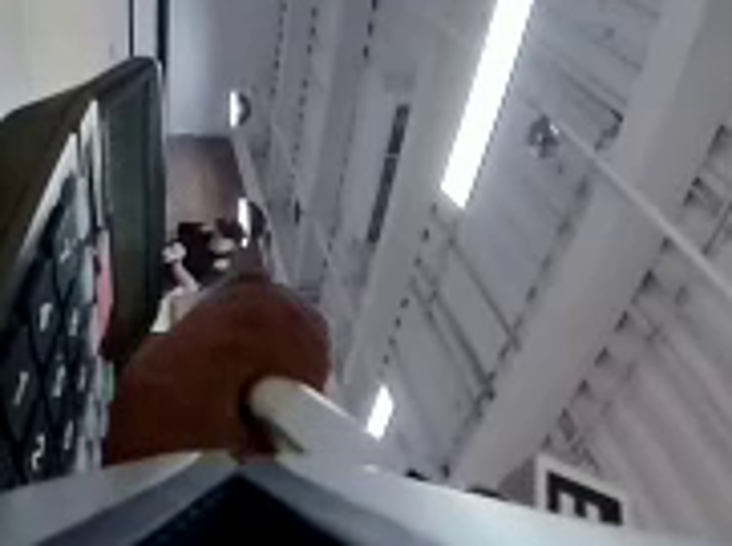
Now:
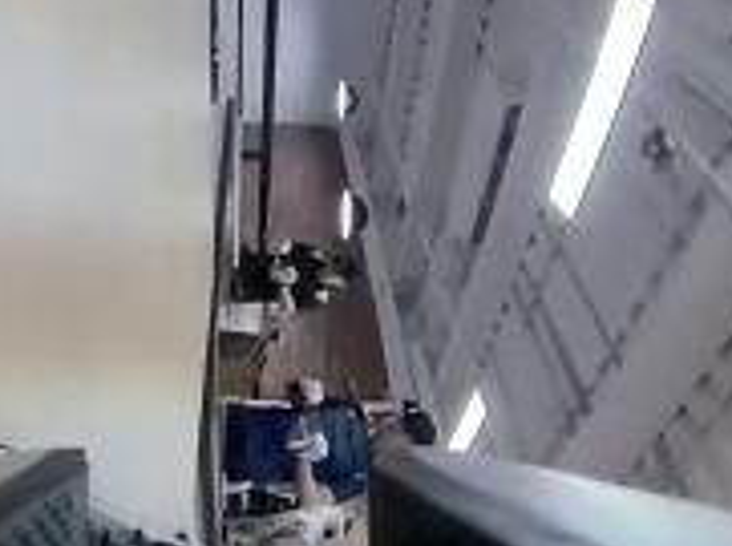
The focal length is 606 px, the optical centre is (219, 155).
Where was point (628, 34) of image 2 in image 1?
[510, 31]
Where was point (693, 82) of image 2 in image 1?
[573, 74]
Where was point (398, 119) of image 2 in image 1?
[290, 125]
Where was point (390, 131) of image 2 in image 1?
[282, 138]
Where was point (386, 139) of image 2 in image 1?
[278, 146]
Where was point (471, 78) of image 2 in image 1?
[359, 82]
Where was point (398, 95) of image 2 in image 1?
[289, 102]
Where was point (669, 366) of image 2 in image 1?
[567, 344]
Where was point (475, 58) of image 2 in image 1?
[362, 62]
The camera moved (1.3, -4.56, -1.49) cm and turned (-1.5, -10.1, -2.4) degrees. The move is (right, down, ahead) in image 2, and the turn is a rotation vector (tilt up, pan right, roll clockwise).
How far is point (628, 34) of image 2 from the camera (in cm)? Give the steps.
In image 1: (510, 31)
Lens distortion: too large to triangulate
Depth ~ 223.2 cm
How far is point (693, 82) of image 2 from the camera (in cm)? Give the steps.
In image 1: (573, 74)
Lens distortion: too large to triangulate
Depth ~ 250.0 cm
